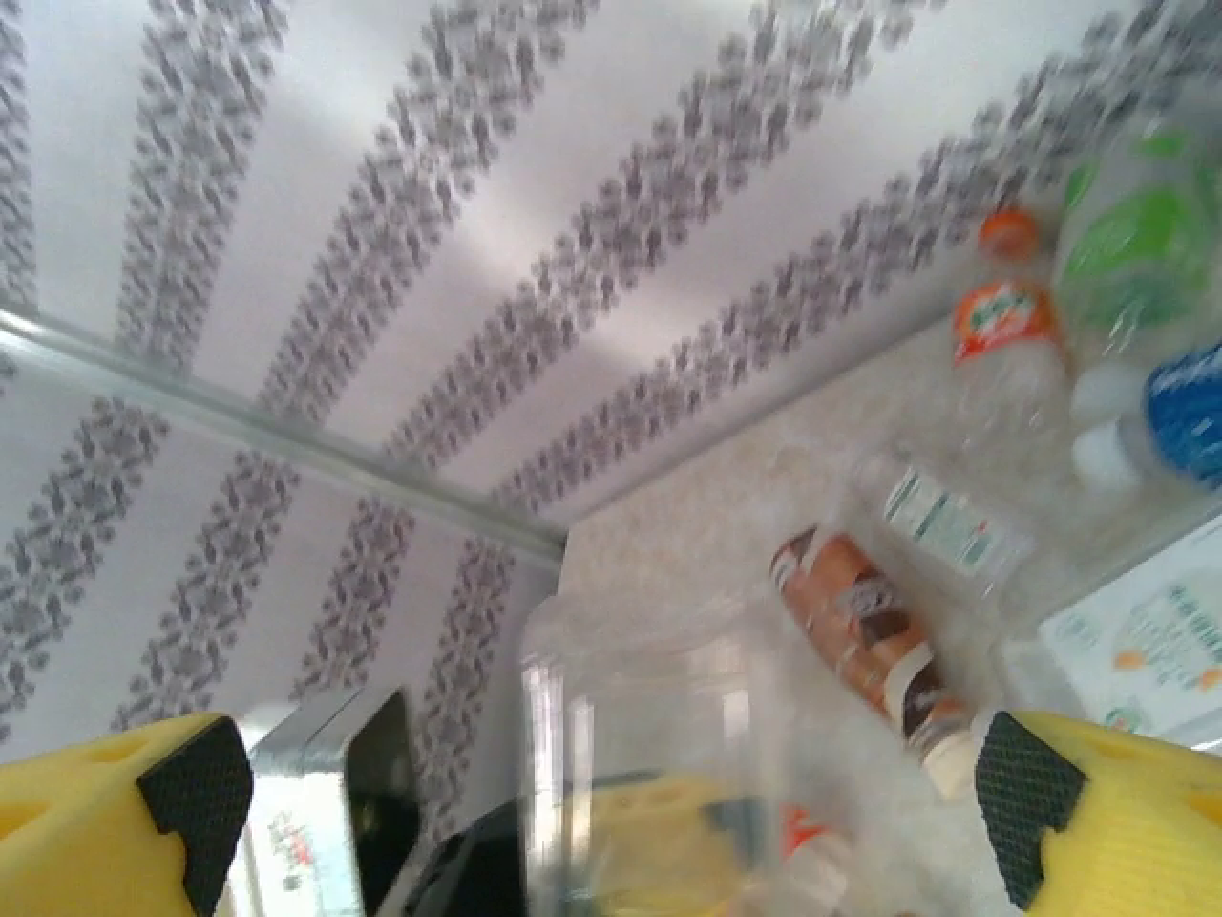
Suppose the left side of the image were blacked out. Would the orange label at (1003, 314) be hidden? no
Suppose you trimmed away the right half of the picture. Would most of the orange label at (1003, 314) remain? no
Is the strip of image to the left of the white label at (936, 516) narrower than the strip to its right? no
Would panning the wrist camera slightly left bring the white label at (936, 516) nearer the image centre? no
